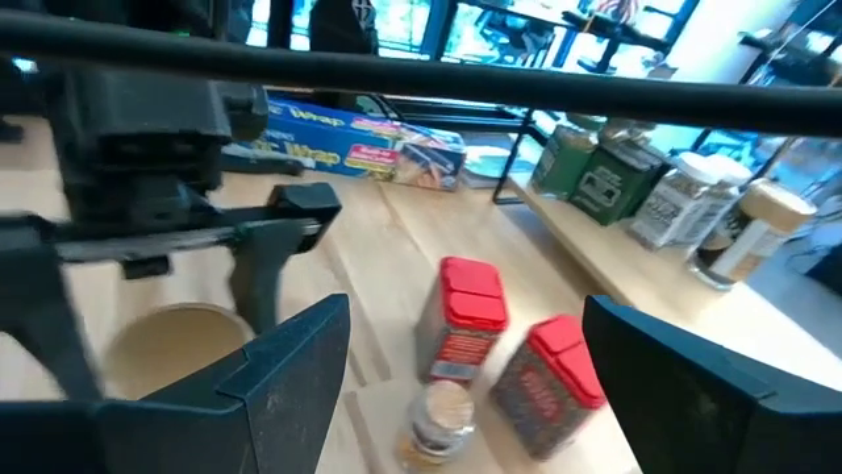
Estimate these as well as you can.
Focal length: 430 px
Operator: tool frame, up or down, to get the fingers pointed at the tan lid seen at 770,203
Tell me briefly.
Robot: Go down.
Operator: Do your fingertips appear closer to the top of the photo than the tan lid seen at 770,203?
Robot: No.
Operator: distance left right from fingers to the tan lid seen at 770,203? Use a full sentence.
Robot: Measured left/right from the fingertips, the tan lid seen at 770,203 sits 32.5 cm right.
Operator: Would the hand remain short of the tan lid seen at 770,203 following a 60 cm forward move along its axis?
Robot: no
